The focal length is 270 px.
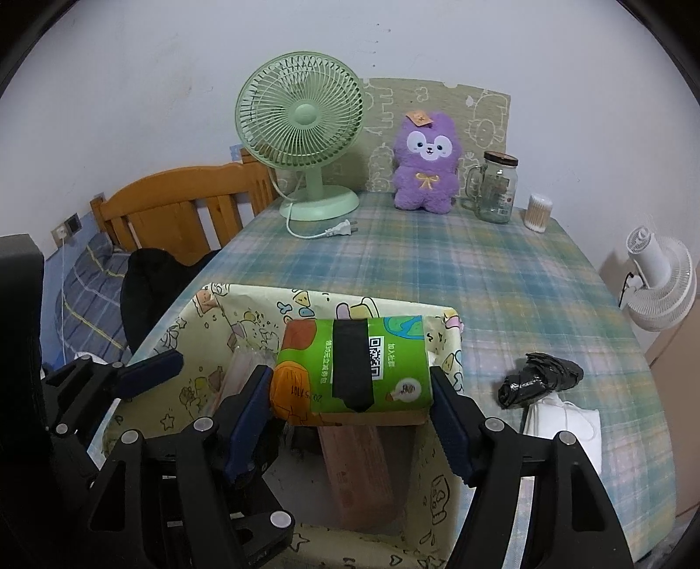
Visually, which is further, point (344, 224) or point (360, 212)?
point (360, 212)

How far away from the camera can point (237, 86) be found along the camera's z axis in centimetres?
46.9

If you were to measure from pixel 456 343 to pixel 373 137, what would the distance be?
0.551 metres

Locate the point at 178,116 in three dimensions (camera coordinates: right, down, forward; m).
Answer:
(-0.486, -0.531, 0.523)

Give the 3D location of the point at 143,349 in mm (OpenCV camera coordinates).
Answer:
(-268, 64, 276)

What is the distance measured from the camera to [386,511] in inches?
5.50

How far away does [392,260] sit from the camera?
0.389 meters

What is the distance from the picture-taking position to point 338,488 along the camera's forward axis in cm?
14.3

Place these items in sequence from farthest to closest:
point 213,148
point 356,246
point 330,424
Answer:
point 213,148 > point 356,246 > point 330,424

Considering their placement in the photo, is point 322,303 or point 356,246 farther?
point 356,246

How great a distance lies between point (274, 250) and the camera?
43.1 centimetres

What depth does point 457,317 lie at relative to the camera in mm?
162

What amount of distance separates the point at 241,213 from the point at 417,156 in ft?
1.684

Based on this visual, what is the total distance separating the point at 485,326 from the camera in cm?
28.1

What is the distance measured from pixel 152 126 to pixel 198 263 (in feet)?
1.682

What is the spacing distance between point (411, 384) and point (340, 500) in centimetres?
10.4

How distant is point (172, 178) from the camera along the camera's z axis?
634mm

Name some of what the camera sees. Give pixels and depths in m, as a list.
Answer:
- white cloth [564, 423]: 0.157 m
- green fan [302, 131]: 0.360 m
- tissue pack [351, 366]: 0.116 m
- reddish packet [356, 468]: 0.152 m
- purple plush toy [426, 164]: 0.460 m
- open box [454, 346]: 0.145 m
